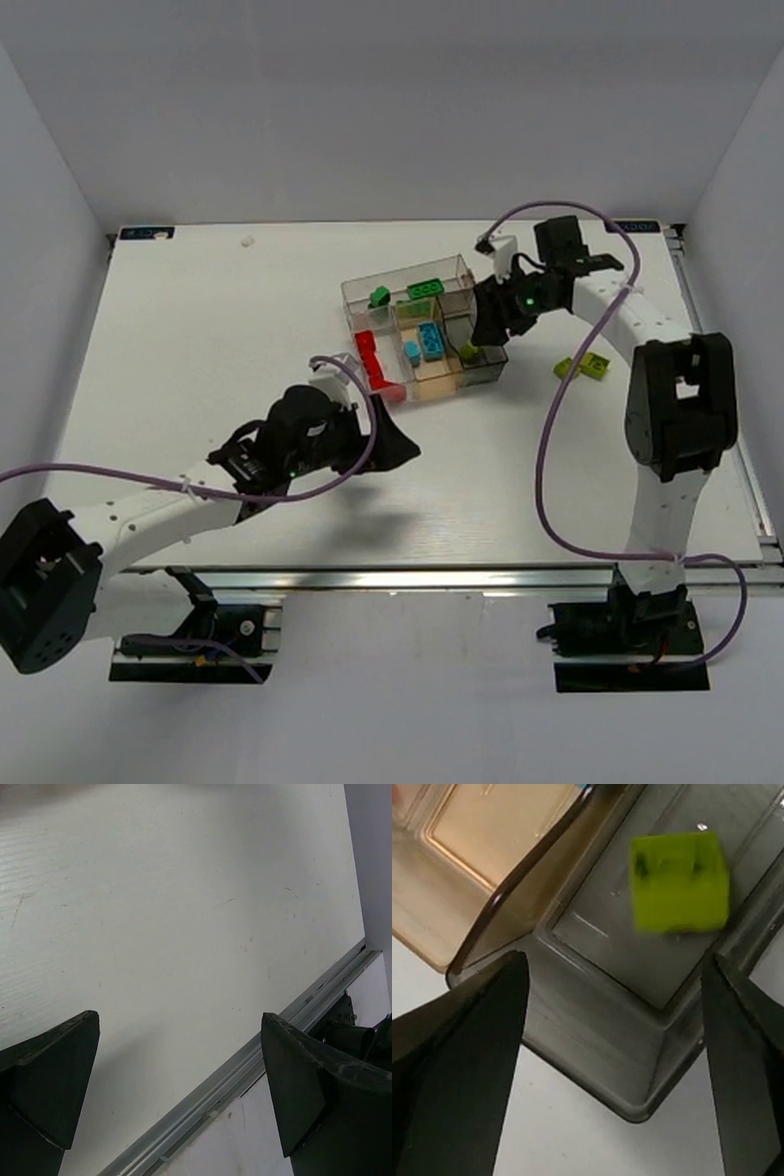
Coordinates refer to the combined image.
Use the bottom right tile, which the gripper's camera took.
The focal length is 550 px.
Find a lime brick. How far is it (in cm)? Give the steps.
Position in the image: (679, 882)
Edge pixels: (629, 887), (730, 878)
Size in the image = √((730 - 629)² + (887 - 878)²) = 101 px
Physical size ≈ 3.6 cm
Depth = focal length · physical size / size in the image = 550 · 3.6 / 101 = 19.6 cm
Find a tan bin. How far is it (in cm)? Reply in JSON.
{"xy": [455, 854], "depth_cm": 24.9}
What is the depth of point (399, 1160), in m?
0.071
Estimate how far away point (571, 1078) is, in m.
0.175
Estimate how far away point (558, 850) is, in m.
0.190
